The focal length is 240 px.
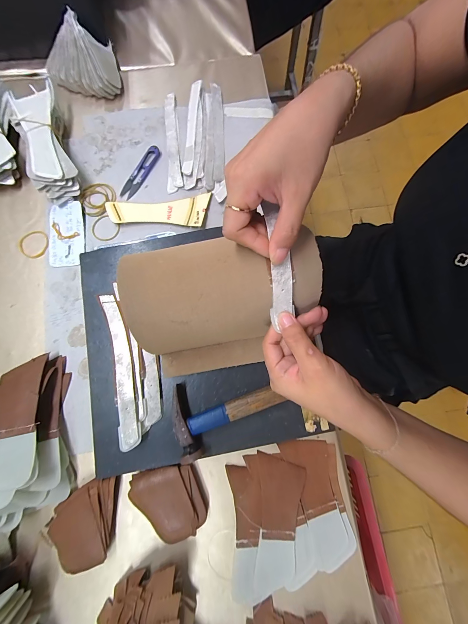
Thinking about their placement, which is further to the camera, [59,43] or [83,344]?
[59,43]

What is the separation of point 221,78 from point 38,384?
0.598m

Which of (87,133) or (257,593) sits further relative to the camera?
(87,133)

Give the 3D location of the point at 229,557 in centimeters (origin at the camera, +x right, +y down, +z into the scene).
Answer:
(-0.6, 30.5, 30.2)

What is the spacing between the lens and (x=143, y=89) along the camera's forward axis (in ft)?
1.418

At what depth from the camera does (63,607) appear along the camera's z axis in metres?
0.290

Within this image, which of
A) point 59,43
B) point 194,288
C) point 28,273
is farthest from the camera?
point 59,43

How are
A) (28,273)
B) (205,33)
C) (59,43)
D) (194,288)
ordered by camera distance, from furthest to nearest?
1. (205,33)
2. (59,43)
3. (28,273)
4. (194,288)

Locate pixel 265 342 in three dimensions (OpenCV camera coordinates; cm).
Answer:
(3.1, 3.0, 24.1)

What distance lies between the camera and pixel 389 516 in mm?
980

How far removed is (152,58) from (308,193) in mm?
518

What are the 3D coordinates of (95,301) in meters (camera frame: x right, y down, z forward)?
(-0.192, -0.015, 0.337)

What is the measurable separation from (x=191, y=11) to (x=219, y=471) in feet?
2.683

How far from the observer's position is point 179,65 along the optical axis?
1.486ft

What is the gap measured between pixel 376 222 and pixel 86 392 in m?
1.370

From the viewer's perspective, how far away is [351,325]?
378 mm

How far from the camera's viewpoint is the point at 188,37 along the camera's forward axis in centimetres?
45.9

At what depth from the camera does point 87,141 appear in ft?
1.346

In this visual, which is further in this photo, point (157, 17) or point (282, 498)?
point (157, 17)

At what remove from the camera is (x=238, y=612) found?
0.292 m

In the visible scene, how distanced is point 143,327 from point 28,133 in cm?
39.1

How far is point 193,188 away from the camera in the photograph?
0.394 m

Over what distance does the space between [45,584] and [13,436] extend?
0.612ft
